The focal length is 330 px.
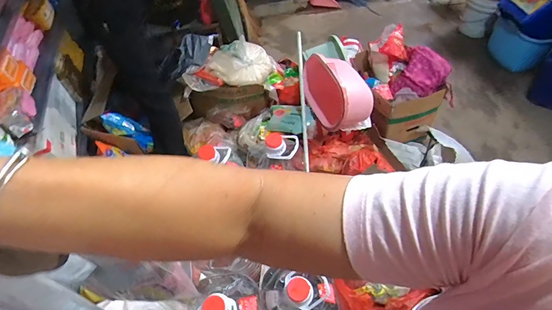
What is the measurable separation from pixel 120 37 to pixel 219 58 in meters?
0.472

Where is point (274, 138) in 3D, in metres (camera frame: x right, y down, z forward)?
(-0.007, -0.065, 1.264)

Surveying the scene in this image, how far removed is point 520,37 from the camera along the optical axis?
203.1 centimetres

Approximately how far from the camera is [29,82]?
1288 millimetres

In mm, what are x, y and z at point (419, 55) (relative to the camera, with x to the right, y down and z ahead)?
(684, -472, 1573)

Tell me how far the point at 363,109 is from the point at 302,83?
0.319 m

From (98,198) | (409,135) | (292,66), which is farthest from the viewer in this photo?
(292,66)

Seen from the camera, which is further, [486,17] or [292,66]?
[486,17]

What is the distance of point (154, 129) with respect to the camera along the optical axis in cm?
160.1

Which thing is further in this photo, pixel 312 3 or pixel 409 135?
pixel 312 3

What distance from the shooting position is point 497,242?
19.1cm

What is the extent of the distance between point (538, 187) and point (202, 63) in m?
1.520

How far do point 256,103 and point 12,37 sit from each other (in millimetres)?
1024

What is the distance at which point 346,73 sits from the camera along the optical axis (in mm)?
1449

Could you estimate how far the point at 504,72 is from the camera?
2.149 meters

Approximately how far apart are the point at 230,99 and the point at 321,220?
1.455 meters

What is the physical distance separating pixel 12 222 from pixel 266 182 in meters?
0.152

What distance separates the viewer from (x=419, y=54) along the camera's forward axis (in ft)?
5.164

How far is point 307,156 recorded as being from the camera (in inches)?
57.61

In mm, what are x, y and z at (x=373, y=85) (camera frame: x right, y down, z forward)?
(481, -340, 1623)

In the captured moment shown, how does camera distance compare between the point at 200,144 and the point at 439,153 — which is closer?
the point at 439,153

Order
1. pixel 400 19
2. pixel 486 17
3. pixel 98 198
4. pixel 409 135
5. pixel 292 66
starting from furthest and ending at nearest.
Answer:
1. pixel 400 19
2. pixel 486 17
3. pixel 292 66
4. pixel 409 135
5. pixel 98 198

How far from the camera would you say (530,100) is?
6.456ft
